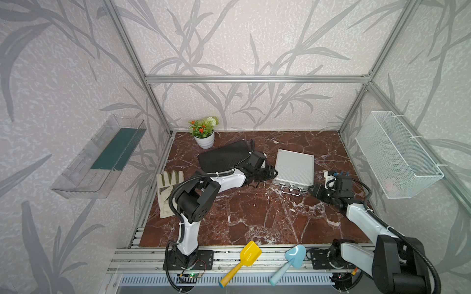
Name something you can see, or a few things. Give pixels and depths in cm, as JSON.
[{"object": "white wire mesh basket", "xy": [403, 165], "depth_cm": 63.9}, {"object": "potted plant white pot", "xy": [202, 130], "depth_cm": 102.9}]
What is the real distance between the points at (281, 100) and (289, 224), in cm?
68.9
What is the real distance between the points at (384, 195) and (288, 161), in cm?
43.8
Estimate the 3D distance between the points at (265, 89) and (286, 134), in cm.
34.4
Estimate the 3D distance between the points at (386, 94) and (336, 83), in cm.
24.4
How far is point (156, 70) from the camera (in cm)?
94.0
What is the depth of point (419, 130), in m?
0.716
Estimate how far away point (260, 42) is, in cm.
84.5
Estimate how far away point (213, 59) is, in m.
0.902
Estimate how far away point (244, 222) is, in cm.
85.4
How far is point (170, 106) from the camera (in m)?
1.114
